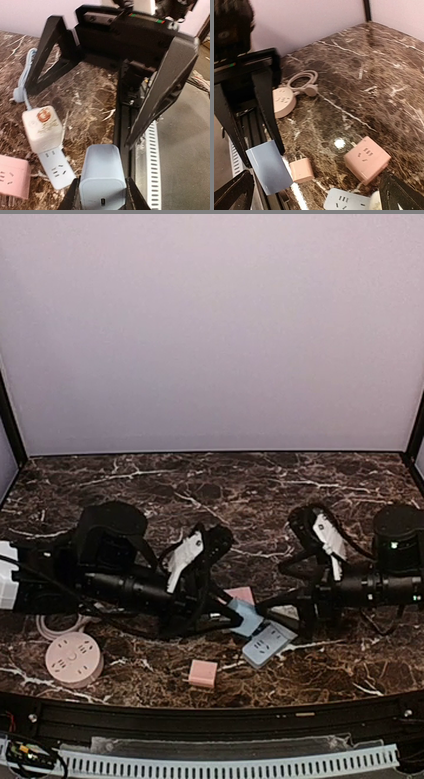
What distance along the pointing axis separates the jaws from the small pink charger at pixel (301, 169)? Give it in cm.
13.3 centimeters
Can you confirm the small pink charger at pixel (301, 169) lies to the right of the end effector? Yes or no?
No
